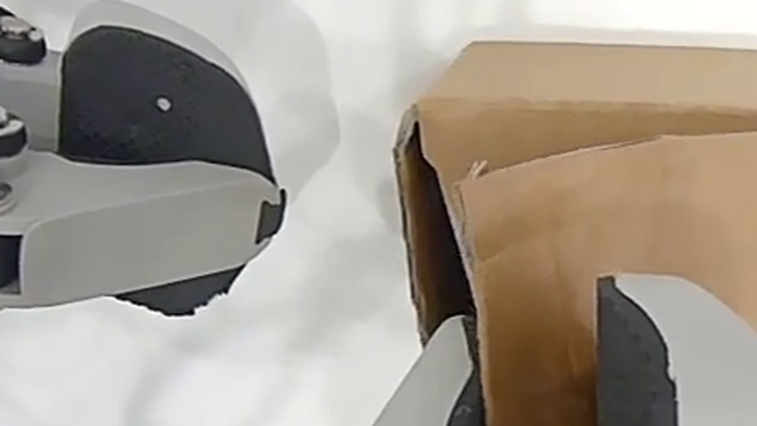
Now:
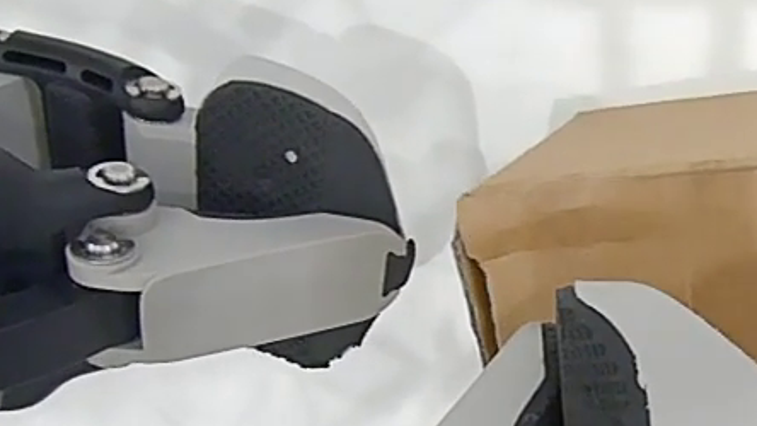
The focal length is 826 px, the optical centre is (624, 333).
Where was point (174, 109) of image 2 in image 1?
[36, 51]
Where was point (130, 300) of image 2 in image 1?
[9, 245]
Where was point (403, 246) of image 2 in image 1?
[276, 195]
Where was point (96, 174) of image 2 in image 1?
out of view
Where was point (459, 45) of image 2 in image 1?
out of view
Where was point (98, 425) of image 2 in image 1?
out of view
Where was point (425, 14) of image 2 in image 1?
out of view
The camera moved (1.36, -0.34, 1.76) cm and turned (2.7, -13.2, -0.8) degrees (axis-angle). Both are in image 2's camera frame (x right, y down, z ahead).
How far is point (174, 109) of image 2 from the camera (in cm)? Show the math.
Match in image 1: (36, 51)
Lens distortion: too large to triangulate
Depth ≈ 14.7 cm
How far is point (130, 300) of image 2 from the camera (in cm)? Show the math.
Match in image 1: (9, 245)
Lens distortion: too large to triangulate
Depth ≈ 13.0 cm
